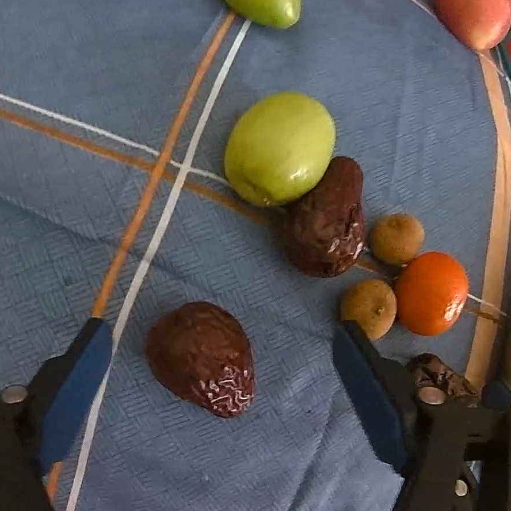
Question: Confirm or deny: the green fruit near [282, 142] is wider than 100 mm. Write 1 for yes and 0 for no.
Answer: 0

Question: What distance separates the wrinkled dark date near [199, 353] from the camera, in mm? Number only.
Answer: 107

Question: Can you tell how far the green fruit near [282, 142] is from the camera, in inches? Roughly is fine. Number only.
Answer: 5

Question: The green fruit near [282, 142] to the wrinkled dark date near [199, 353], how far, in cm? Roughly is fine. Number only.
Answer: 8

